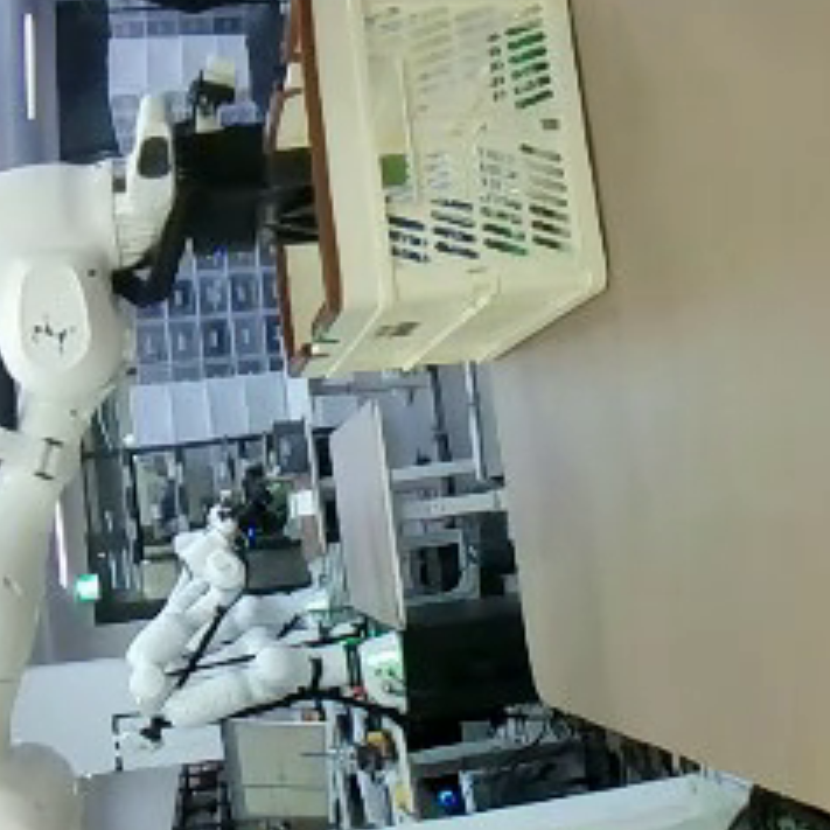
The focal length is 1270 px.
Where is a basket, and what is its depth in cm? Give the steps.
Location: (450, 187)
Opposite edges: (315, 178), (591, 159)
Apparent size = sqrt((591 - 315)^2 + (178 - 159)^2) = 277 px
Real size ≈ 20.3 cm
Depth = focal length * real size / apparent size = 1270 * 20.3 / 277 = 93.1 cm
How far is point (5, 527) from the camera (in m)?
0.891
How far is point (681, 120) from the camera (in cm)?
74.9
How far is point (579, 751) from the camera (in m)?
3.501
